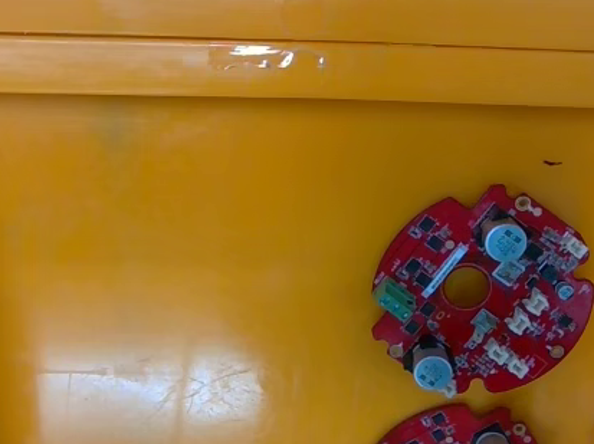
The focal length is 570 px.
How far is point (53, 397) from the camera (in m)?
0.266
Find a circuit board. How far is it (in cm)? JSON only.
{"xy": [532, 306], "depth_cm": 23.9}
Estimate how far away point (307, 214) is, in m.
0.236
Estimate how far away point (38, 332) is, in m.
0.253
